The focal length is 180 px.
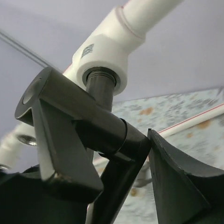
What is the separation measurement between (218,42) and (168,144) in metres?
0.39

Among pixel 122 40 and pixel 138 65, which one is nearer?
pixel 122 40

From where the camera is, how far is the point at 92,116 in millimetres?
95

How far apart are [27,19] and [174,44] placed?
531 mm

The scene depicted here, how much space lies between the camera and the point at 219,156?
1.341 feet

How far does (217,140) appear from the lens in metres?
0.43

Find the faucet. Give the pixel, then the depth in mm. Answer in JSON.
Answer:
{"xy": [84, 126], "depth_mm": 92}

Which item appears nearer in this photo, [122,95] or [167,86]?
[167,86]

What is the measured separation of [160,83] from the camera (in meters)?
0.64

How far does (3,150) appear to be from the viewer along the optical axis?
0.34 meters

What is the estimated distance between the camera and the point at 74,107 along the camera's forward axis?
0.298ft

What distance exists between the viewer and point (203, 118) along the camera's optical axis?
1.583 ft

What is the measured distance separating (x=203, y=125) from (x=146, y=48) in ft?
0.89

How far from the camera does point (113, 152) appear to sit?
10.2cm

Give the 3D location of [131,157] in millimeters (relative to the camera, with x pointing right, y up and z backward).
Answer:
(12, -26, -106)

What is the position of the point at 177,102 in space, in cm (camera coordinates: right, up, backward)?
(22.6, 3.1, -61.8)

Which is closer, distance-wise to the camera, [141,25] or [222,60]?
[141,25]

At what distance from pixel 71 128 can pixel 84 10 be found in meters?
0.51
